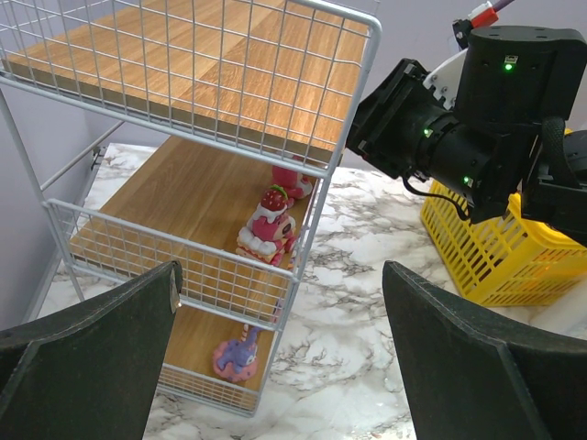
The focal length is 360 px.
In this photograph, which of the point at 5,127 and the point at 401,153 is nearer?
the point at 401,153

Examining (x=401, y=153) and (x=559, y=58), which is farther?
(x=401, y=153)

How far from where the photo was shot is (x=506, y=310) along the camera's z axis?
0.696 metres

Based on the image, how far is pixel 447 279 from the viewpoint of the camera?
0.727 m

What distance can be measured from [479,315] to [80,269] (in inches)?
12.56

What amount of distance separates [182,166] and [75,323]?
0.348 m

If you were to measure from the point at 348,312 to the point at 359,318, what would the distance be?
20 millimetres

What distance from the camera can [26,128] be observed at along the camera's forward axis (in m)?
0.527

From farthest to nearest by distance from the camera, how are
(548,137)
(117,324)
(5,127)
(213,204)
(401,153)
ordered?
(5,127) → (213,204) → (401,153) → (548,137) → (117,324)

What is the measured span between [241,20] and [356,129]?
146mm

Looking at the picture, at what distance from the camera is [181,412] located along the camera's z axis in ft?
1.509

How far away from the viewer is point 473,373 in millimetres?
74

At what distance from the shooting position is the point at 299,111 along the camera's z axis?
0.692 ft

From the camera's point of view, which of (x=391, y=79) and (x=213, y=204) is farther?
(x=213, y=204)

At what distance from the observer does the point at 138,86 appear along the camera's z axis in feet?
0.647

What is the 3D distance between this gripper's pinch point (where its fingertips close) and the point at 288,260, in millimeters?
205

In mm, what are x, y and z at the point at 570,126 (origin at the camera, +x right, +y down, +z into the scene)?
(714, -253, 922)

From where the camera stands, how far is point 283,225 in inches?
12.47

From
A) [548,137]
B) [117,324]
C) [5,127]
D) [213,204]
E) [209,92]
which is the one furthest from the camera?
[5,127]

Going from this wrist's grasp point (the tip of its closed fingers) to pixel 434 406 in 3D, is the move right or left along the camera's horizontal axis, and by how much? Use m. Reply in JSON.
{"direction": "right", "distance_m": 0.044}

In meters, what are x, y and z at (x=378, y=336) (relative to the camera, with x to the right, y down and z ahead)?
(0.138, 0.189, 0.601)

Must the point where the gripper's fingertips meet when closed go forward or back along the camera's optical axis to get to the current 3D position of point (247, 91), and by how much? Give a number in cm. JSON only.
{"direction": "forward", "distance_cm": 6.9}

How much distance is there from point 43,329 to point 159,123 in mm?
143

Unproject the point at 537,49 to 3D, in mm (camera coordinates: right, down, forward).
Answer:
(147, -107, 217)

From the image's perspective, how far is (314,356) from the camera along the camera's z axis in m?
0.553

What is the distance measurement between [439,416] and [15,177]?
2.000 ft

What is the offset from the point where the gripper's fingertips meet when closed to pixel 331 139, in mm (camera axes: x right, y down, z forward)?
(26, -65, 49)
